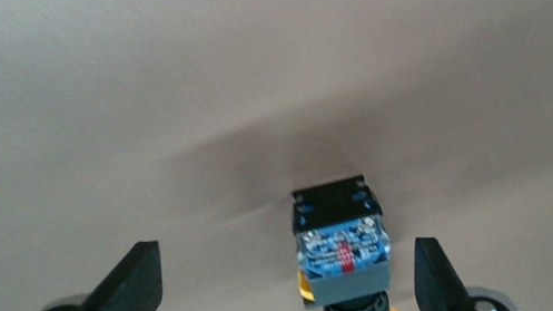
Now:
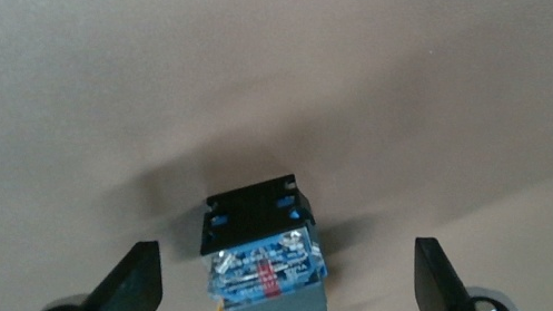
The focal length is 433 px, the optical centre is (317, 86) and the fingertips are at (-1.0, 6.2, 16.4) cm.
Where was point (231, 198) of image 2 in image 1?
[314, 192]
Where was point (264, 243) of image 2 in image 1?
[344, 226]
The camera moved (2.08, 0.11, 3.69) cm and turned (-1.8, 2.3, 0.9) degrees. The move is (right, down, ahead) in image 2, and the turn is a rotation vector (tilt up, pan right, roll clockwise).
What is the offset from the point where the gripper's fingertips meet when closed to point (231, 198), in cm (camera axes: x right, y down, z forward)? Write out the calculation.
Match in image 1: (314, 192)
Lens distortion: small
With the camera's turn undone = (314, 192) rotated by (1.8, -2.3, -0.9) degrees = (298, 178)
Parallax in x = 298 - 231 = 67 px
Pixels from centre = 298 - 317 = -19 px
Depth = (focal length × move right - pixels from centre × move ahead) / parallax = (433 × 2.08 - (-19) × 3.69) / 67 = (900.64 - (-70.11)) / 67 = 970.75 / 67 = 14.5 cm
Right of the camera = (x - centre x) × depth / focal length = (231 - 317) × 14.5 / 433 = -2.9 cm
Down from the camera = (y - centre y) × depth / focal length = (198 - 86) × 14.5 / 433 = 3.8 cm
From the fingertips = (right, down, depth) - fingertips = (-2.9, 3.8, 14.5) - (-1.0, 6.2, 16.4) = (-1.9, -2.4, -1.9) cm
If I closed now, would that point be between the fingertips? no
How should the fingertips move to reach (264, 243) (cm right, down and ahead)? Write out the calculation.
Match in image 1: (344, 226)
Lens distortion: small
With the camera's turn undone = (344, 226) rotated by (1.8, -2.3, -0.9) degrees = (328, 211)
Parallax in x = 328 - 264 = 64 px
Pixels from centre = 328 - 317 = 11 px
Depth = (focal length × move right - pixels from centre × move ahead) / parallax = (433 × 2.08 - 11 × 3.69) / 64 = (900.64 - 40.59) / 64 = 860.05 / 64 = 13.4 cm
Right of the camera = (x - centre x) × depth / focal length = (264 - 317) × 13.4 / 433 = -1.6 cm
Down from the camera = (y - centre y) × depth / focal length = (243 - 86) × 13.4 / 433 = 4.9 cm
From the fingertips = (right, down, depth) - fingertips = (-1.6, 4.9, 13.4) - (-1.0, 6.2, 16.4) = (-0.6, -1.3, -3.0) cm
If I closed now, would that point be between the fingertips? maybe
